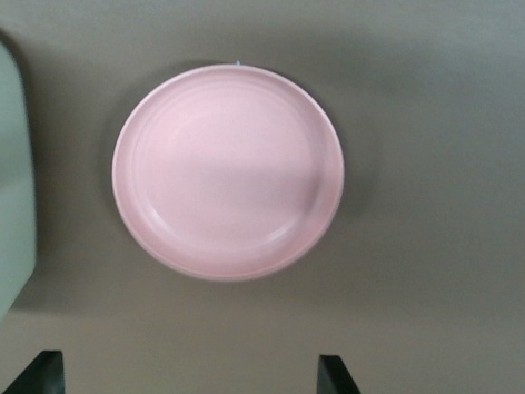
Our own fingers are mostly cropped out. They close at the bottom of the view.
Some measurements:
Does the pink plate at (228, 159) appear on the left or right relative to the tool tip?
right

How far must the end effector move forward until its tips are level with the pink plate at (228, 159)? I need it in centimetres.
~22.4 centimetres

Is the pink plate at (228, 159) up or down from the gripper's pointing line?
up

